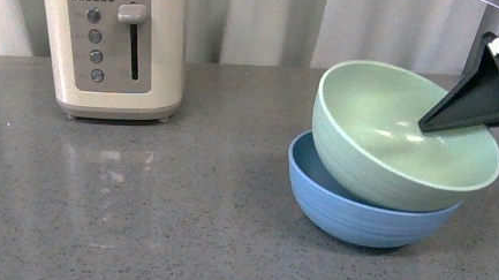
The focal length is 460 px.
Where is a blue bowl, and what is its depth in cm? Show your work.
Pixel: (357, 222)
Edge pixels: (289, 168), (429, 234)
Apparent span = sqrt((429 - 289)^2 + (234 - 168)^2) = 155 px
Real span ≈ 11.0 cm
Distance from the camera = focal length * real span / apparent span = 460 * 11.0 / 155 = 32.6 cm
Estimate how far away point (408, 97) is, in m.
0.390
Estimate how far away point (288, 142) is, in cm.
52.5
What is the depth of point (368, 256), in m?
0.352
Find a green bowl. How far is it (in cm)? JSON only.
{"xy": [452, 169], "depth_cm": 36.1}
